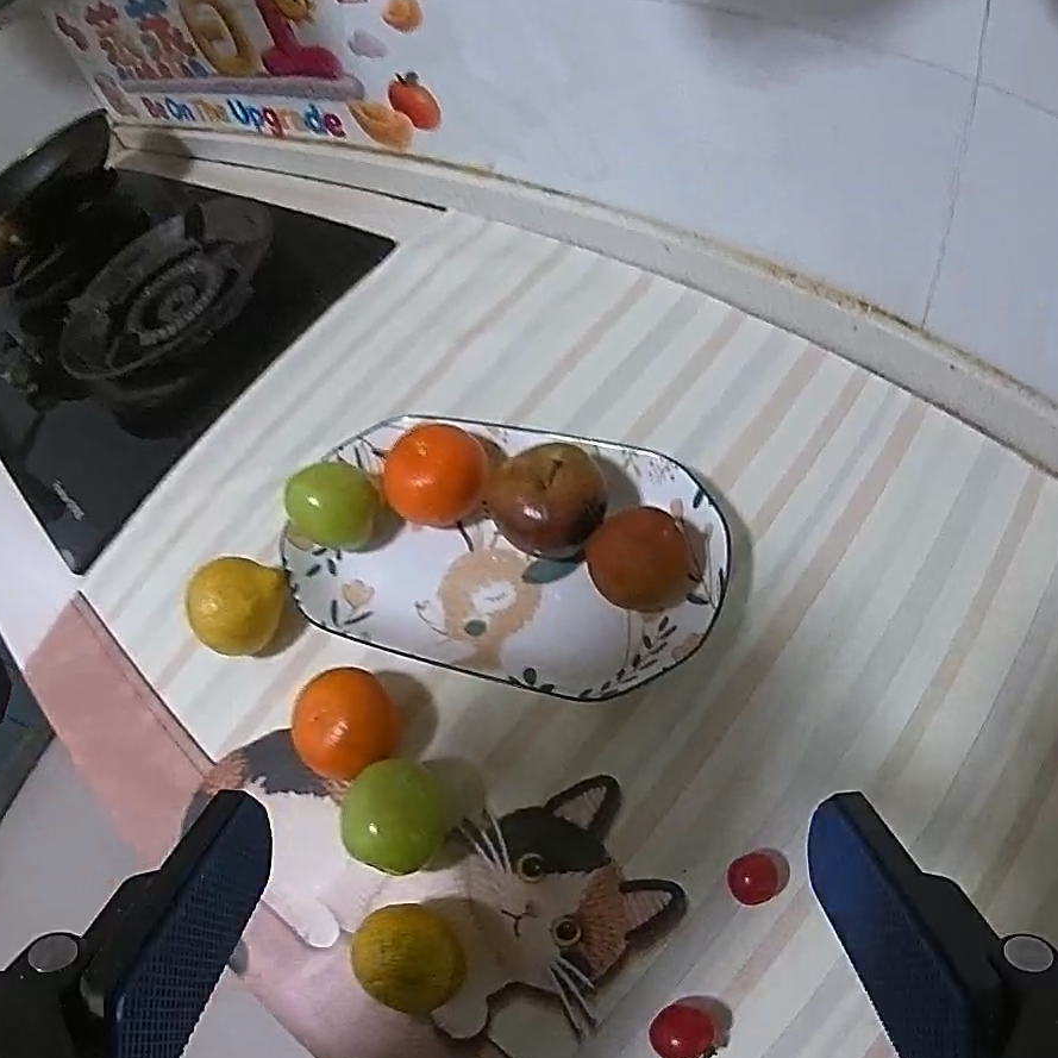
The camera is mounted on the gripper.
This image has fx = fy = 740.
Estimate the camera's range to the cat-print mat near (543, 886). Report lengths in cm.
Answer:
37
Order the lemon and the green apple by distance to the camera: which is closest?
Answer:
green apple
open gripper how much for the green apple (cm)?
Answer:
6
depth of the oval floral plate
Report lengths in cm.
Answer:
39
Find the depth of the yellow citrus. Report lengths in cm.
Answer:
31
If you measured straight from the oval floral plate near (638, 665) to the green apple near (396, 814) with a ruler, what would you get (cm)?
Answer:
15
